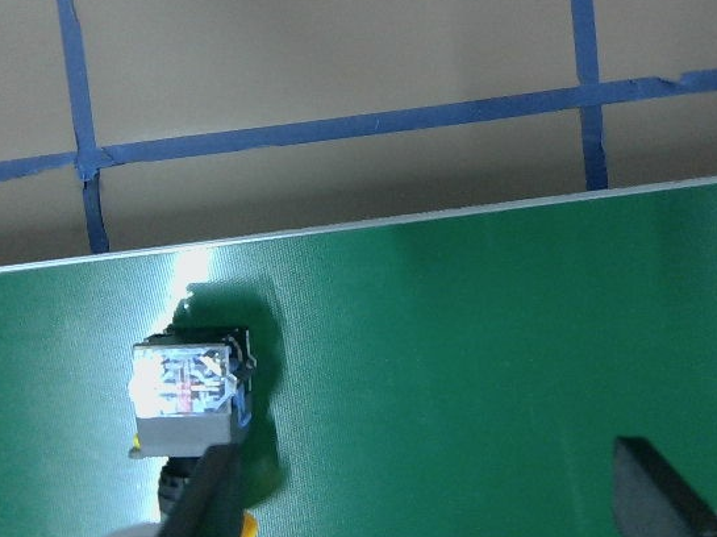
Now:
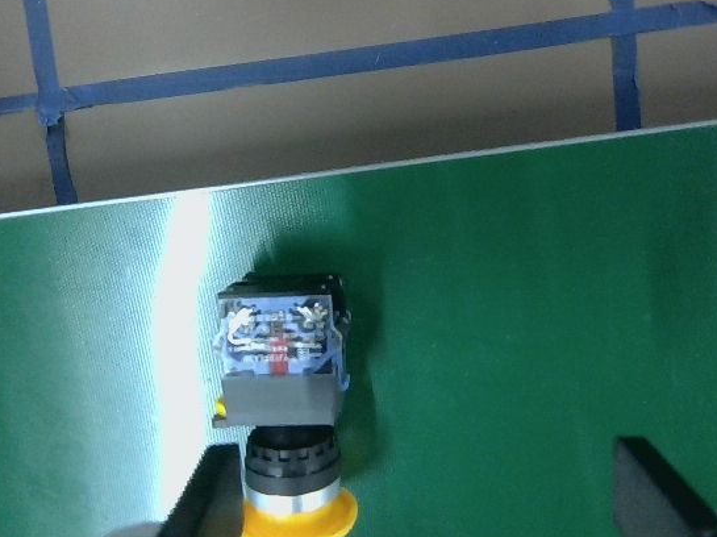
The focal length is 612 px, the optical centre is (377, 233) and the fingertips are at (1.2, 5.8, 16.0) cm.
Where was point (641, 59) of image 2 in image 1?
[606, 127]
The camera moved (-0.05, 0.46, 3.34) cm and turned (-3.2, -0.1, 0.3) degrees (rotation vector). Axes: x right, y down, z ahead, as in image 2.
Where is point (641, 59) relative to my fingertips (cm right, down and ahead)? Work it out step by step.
In image 1: (606, 127)
Lens distortion: small
With the camera's turn undone = (606, 127) rotated by (3.2, 0.1, -0.3) degrees = (609, 90)
Parallax in x = 609 - 641 = -32 px
Pixels from centre = 609 - 377 = 232 px
Depth = (focal length · move right - pixels from centre · move ahead) / parallax = (612 · (-0.05) - 232 · 3.34) / (-32) = (-30.6 - 774.88) / (-32) = -805.48 / (-32) = 25.2 cm
Right of the camera = (x - centre x) · depth / focal length = (641 - 377) · 25.2 / 612 = 10.9 cm
Down from the camera = (y - centre y) · depth / focal length = (59 - 233) · 25.2 / 612 = -7.2 cm
Offset = (right, down, depth) - fingertips = (10.9, -7.2, 25.2) - (1.2, 5.8, 16.0) = (9.7, -13.0, 9.2) cm
Is that point where the fingertips would close? no
